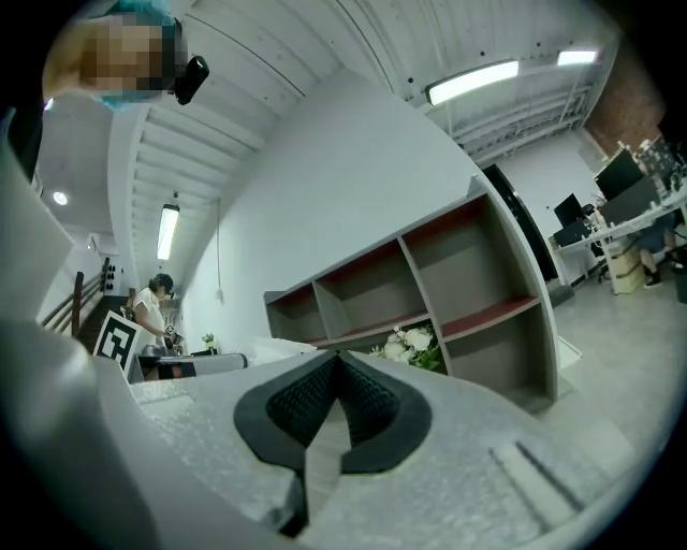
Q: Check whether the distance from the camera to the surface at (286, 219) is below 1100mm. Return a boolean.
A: true
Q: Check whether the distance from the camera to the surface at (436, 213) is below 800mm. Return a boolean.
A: true
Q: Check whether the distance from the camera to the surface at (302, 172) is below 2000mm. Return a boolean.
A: true
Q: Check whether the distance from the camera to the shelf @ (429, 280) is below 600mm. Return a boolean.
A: true
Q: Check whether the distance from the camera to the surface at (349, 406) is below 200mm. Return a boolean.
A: true
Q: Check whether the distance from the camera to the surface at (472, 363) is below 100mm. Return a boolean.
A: false
